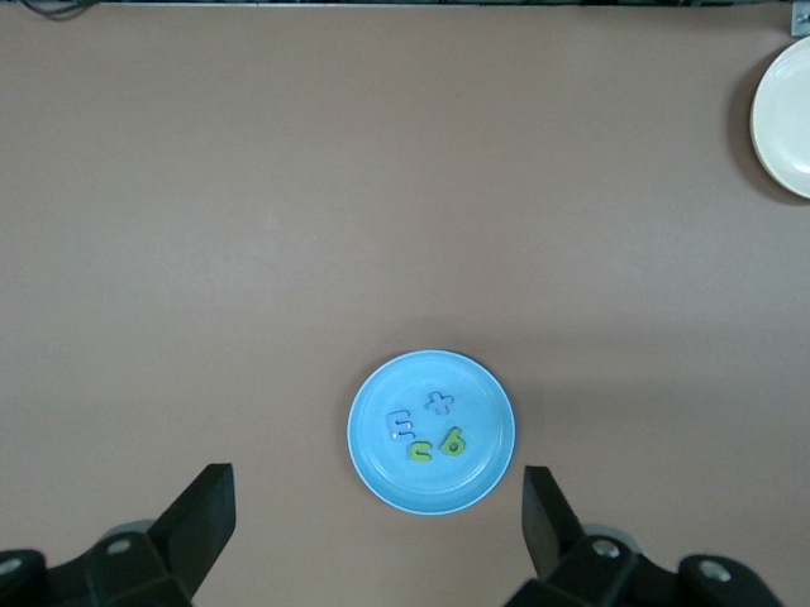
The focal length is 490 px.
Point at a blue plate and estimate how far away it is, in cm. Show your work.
Location: (432, 420)
Endpoints: (347, 432), (514, 432)
Apparent size = 514 − 347 = 167 px
Real size ≈ 19.9 cm
Distance = focal length × real size / apparent size = 490 × 19.9 / 167 = 58.4 cm
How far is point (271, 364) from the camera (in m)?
0.605
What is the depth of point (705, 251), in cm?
60.8
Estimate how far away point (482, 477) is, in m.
0.595
